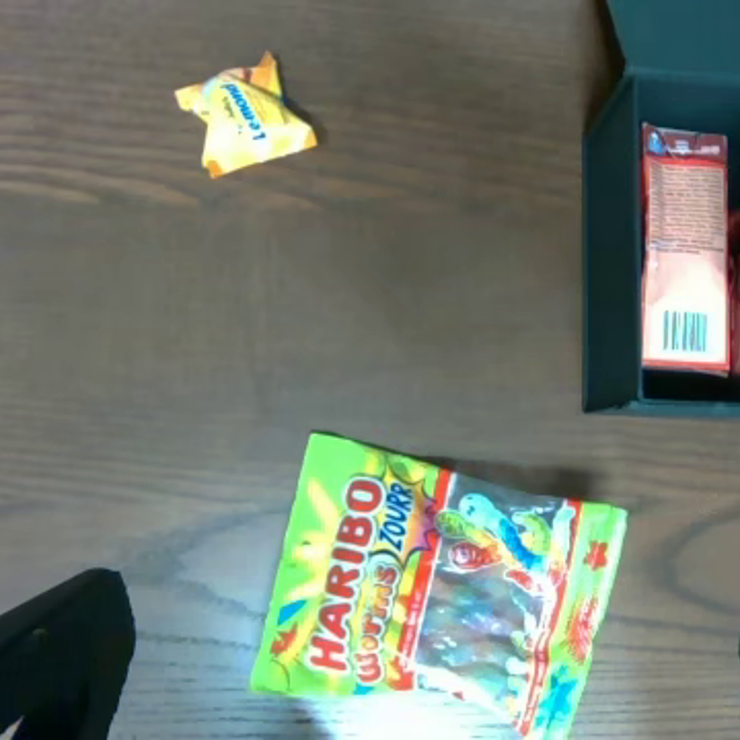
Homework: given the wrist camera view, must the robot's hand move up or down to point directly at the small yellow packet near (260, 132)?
Up
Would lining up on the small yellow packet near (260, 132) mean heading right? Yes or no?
No
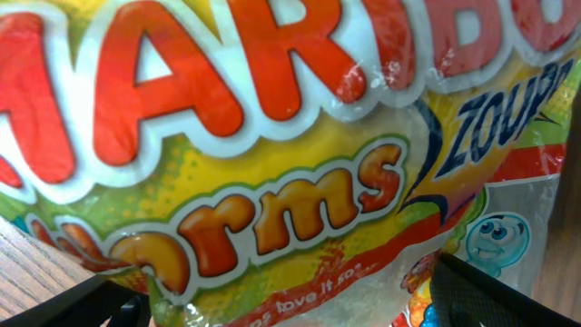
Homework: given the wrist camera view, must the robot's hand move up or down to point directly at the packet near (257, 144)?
Up
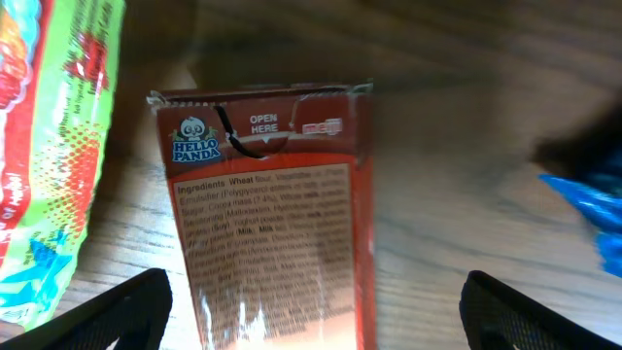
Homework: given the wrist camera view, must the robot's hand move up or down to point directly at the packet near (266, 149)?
Up
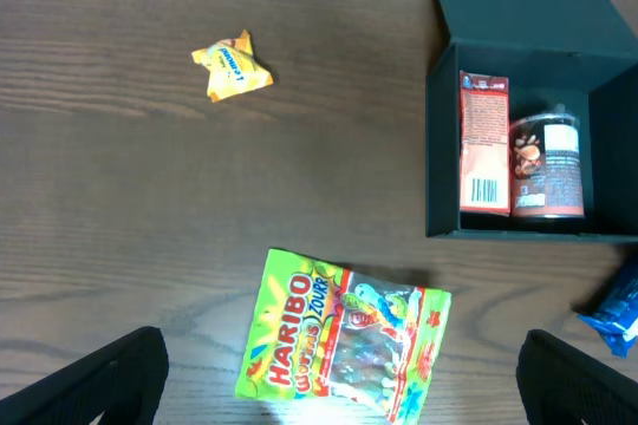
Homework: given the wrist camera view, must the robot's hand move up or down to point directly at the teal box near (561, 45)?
Up
